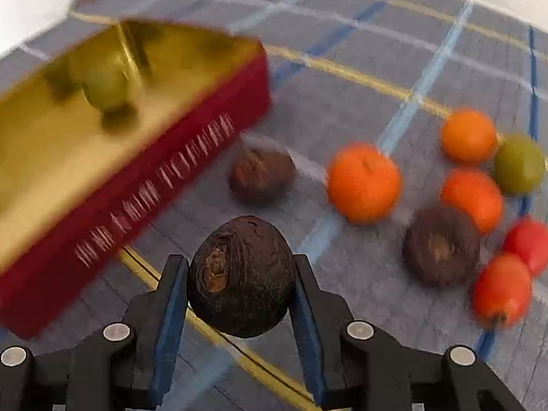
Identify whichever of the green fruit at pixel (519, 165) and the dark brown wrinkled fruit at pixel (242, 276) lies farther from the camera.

Farther: the green fruit

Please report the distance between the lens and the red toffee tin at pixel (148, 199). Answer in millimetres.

186 mm from the camera.

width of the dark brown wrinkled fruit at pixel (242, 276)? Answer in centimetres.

3 cm, roughly.

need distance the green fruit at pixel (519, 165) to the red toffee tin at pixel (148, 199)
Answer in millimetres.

The distance is about 217 mm.

